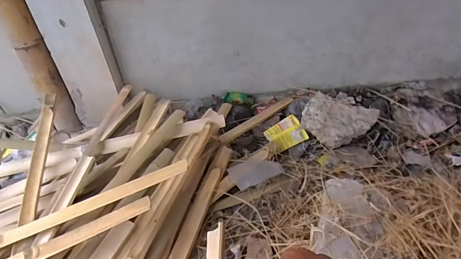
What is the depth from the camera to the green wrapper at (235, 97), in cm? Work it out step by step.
Opposite edges: (223, 96), (247, 98)
Physical size across the view ≈ 8.8 cm
Size in pixels = √((247 - 223)² + (98 - 96)²) = 24 px
Focal length ≈ 320 px
Distance from the camera = focal length · physical size / size in pixels = 320 · 8.8 / 24 = 117.3 cm
